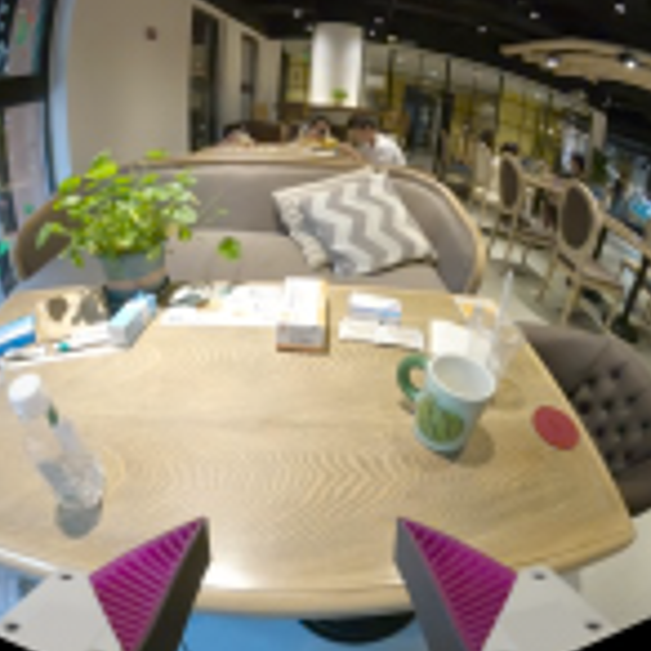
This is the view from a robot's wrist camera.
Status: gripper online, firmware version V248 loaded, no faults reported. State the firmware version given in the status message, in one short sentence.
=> The firmware version is V248.
distance from the point near [336, 64] to the zigzag-pattern cushion near [363, 220]?
=> About 4.25 metres.
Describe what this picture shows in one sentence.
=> A gripper with two magenta-lined fingers faces a wooden table in a café-like room, with a mug, a clear bottle, a potted plant and several small boxes on it, and a grey sofa behind.
Does the zigzag-pattern cushion near [363, 220] lie beyond 3 metres of the camera?
=> No.
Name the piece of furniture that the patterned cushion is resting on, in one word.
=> Sofa
Report the point-to-point distance between the spot at [425, 55] and the point near [251, 439].
=> About 6.55 metres.
depth from camera for the point near [251, 439]
=> About 0.45 metres.
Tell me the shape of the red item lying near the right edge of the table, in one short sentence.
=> It is flat and round.
